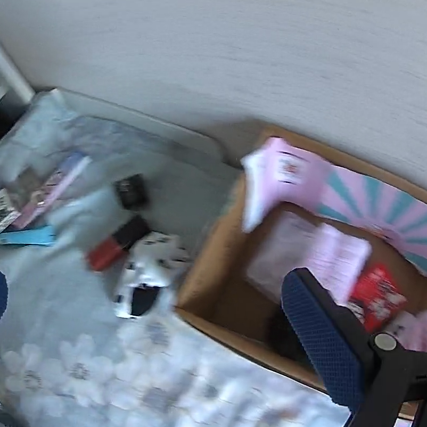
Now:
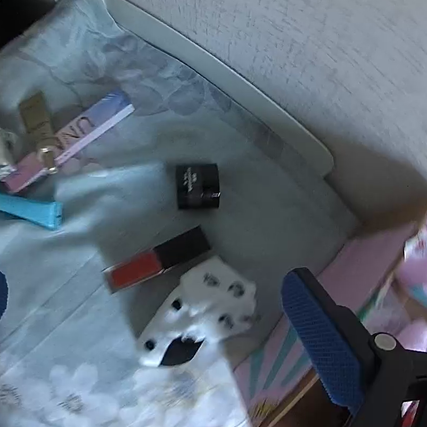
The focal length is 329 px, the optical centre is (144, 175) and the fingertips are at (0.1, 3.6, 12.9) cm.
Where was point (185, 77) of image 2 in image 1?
[119, 131]
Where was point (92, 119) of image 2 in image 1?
[64, 171]
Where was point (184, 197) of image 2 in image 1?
[124, 198]
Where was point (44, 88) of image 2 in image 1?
[32, 163]
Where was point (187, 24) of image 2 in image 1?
[113, 94]
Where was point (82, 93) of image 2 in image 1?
[57, 160]
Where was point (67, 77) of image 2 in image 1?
[46, 152]
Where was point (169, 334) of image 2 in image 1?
[130, 286]
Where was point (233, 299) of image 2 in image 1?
[162, 246]
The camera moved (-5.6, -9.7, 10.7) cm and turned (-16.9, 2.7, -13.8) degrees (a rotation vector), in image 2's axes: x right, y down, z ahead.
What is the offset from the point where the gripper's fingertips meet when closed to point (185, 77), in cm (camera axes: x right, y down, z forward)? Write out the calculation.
In image 1: (119, 131)
Lens distortion: small
With the camera's turn undone = (119, 131) rotated by (16.9, -2.7, 13.8) degrees = (125, 18)
Shift in x = 125 - 185 = -60 px
Pixels from centre = 125 - 144 = -19 px
Depth = (focal length × move right - pixels from centre × move ahead) / shift = (329 × (-5.6) - (-19) × 10.7) / (-60) = (-1842.4 - (-203.3)) / (-60) = -1639.1 / (-60) = 27.3 cm
Right of the camera ≈ 3.5 cm
Down from the camera ≈ -8.4 cm
From the fingertips = (right, down, depth) - fingertips = (3.5, -8.4, 27.3) - (0.1, 3.6, 12.9) = (3.4, -12.0, 14.4) cm
Would closing now pinch that exact spot? no
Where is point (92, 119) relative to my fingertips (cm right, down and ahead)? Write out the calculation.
In image 1: (64, 171)
Lens distortion: small
With the camera's turn undone = (64, 171) rotated by (16.9, -2.7, 13.8) degrees = (58, 48)
Shift in y = 48 - 119 = -71 px
Pixels from centre = 48 - 175 = -127 px
Depth = (focal length × move down - pixels from centre × move ahead) / shift = (329 × (-9.7) - (-127) × 10.7) / (-71) = (-3191.3 - (-1358.9)) / (-71) = -1832.4 / (-71) = 25.8 cm
Right of the camera = (x - centre x) × depth / focal length = (92 - 144) × 25.8 / 329 = -4.1 cm
Down from the camera = (y - centre y) × depth / focal length = (119 - 175) × 25.8 / 329 = -4.4 cm
From the fingertips = (right, down, depth) - fingertips = (-4.1, -4.4, 25.8) - (0.1, 3.6, 12.9) = (-4.2, -8.0, 12.9) cm
Would closing now pinch that exact spot? no
